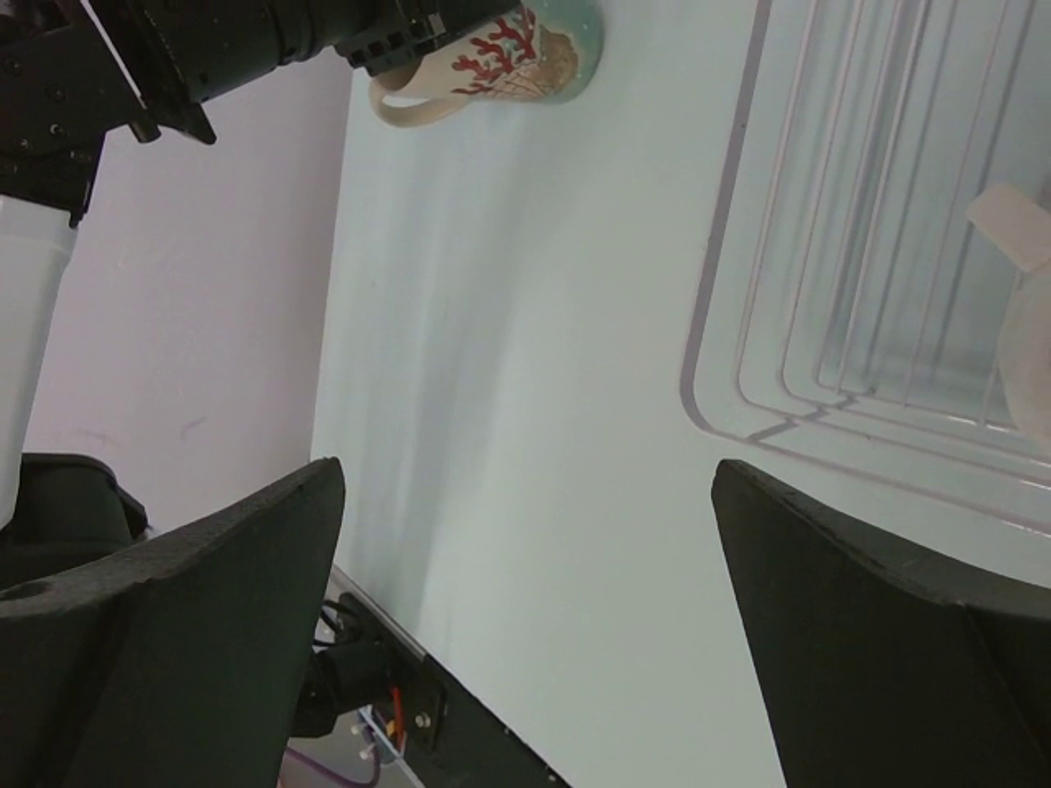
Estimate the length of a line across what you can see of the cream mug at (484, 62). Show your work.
Physical span ≈ 15.7 cm
Edges: (372, 81), (602, 43)
Apparent span = sqrt((602 - 372)^2 + (81 - 43)^2) = 233 px
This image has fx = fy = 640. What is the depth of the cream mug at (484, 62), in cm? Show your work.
Depth = focal length * physical span / apparent span = 640 * 15.7 / 233 = 43.1 cm
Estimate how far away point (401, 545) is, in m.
0.632
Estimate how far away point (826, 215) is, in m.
0.327
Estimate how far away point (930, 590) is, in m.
0.074
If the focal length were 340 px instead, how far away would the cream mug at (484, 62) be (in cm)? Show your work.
Depth = focal length * physical span / apparent span = 340 * 15.7 / 233 = 22.9 cm
